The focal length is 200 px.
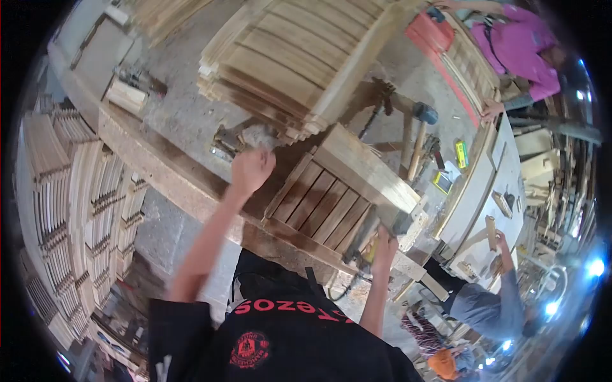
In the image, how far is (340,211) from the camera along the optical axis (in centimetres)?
63.9

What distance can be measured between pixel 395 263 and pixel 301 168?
0.546 m

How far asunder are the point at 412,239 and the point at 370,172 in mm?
371

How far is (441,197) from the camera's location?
76.3cm

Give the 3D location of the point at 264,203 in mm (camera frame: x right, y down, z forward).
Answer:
(-152, 36, 626)

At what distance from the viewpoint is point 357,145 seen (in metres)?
0.574

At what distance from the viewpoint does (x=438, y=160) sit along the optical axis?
0.614m

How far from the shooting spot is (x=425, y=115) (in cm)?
59.6

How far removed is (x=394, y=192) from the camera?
0.654m

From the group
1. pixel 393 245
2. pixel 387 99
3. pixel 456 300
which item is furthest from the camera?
pixel 456 300

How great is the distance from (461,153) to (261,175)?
0.870 m

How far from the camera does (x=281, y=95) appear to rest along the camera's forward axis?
352 mm

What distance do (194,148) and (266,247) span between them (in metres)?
0.391

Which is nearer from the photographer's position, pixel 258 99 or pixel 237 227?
pixel 258 99

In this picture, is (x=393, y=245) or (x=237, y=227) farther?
(x=237, y=227)

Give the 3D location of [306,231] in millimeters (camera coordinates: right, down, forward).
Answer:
(-16, 127, 638)

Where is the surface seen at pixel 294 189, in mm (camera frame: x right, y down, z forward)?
(-50, -10, 588)

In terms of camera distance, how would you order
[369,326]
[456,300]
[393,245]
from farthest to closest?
1. [456,300]
2. [393,245]
3. [369,326]

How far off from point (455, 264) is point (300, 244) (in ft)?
2.916

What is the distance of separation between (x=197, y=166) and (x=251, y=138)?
0.638 ft

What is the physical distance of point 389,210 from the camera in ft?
1.517

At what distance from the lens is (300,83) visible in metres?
0.336
